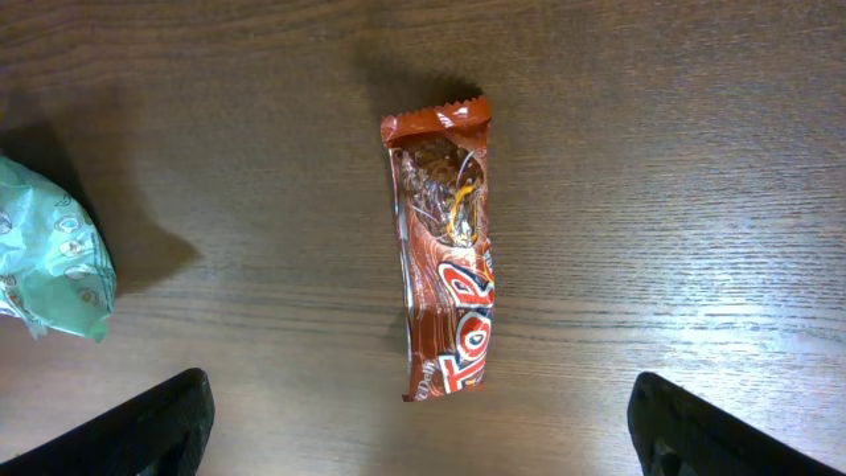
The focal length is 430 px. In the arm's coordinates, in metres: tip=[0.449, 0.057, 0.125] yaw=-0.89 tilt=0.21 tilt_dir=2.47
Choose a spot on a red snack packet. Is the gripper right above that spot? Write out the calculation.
Red snack packet: pixel (432, 138)
Spot straight below the gripper: (471, 206)
Gap right in the image: about -0.018 m
Gap up in the image: about 0.030 m
Image right, in the arm's axes = (cos(yaw), sin(yaw)) = (cos(-0.89), sin(-0.89)) = (0.629, -0.777)
Image up, in the arm's axes = (-sin(yaw), cos(yaw)) = (0.777, 0.629)
Move = gap right * image right + gap up * image up = -0.018 * (0.629, -0.777) + 0.030 * (0.777, 0.629) = (0.012, 0.033) m
Target = tip + move = (0.449, 0.057) + (0.012, 0.033) = (0.461, 0.090) m
Distance to move = sqrt(0.012^2 + 0.033^2) = 0.035 m
Lined up (within 0.02 m)? 0.035 >= 0.02, so no
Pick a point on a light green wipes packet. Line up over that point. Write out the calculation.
Light green wipes packet: pixel (57, 271)
Spot straight below the gripper: (471, 206)
Gap right in the image: about -0.243 m
Gap up in the image: about -0.062 m
Image right, in the arm's axes = (cos(yaw), sin(yaw)) = (cos(-0.89), sin(-0.89)) = (0.629, -0.777)
Image up, in the arm's axes = (-sin(yaw), cos(yaw)) = (0.777, 0.629)
Move = gap right * image right + gap up * image up = -0.243 * (0.629, -0.777) + (-0.062) * (0.777, 0.629) = (-0.201, 0.150) m
Target = tip + move = (0.449, 0.057) + (-0.201, 0.150) = (0.248, 0.207) m
Distance to move = sqrt((-0.201)^2 + 0.150^2) = 0.251 m
Already lined up (within 0.02 m)? 0.251 >= 0.02, so no
